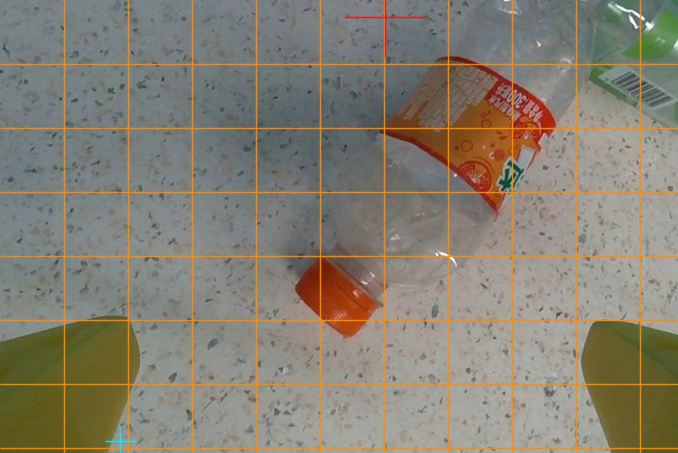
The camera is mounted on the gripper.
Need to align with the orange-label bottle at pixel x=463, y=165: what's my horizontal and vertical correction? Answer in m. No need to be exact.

Right by 0.04 meters / up by 0.00 meters.

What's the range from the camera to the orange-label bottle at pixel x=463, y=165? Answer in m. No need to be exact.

0.16 meters.

